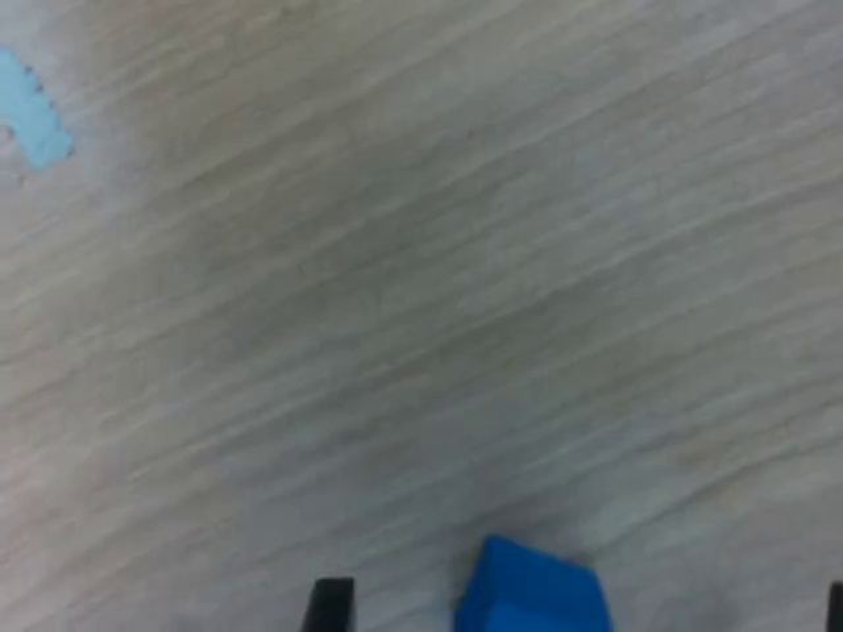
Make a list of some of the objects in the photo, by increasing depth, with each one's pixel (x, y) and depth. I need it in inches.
- blue cube: [514, 587], 6.4 in
- light blue tape piece: [25, 108], 6.4 in

